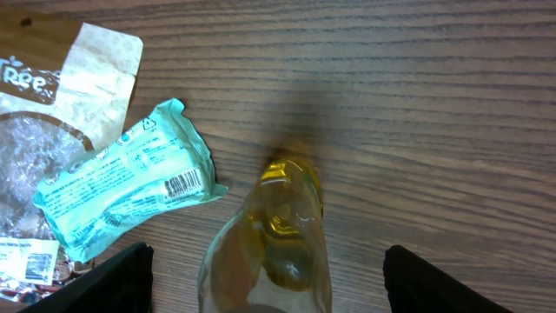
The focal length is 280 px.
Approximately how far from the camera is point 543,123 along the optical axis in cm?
18.4

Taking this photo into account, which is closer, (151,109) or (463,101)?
(463,101)

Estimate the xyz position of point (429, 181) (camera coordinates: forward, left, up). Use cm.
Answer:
(19.7, -10.8, -1.8)

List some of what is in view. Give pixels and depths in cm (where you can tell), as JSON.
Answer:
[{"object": "brown pouch", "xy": [61, 78], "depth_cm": 19.2}, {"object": "yellow see-through bottle", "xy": [279, 235]}, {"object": "wood-grain bench", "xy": [417, 87], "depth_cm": 18.9}, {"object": "teal packet", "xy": [121, 191], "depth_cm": 19.3}]

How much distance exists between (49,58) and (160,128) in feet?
0.296

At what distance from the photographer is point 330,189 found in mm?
206

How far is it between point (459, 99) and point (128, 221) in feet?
0.805

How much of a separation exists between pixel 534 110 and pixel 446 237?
0.335ft

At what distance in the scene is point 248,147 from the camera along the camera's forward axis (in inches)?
8.19

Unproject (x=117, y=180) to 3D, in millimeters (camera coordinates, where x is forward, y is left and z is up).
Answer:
(190, 107, -17)

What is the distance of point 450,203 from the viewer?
198 millimetres

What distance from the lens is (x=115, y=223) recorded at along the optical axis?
0.197 metres

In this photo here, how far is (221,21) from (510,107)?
204 mm

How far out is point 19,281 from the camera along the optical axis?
216 millimetres

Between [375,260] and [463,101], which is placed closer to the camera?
[463,101]

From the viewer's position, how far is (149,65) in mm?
207

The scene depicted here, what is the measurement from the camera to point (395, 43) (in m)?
0.186
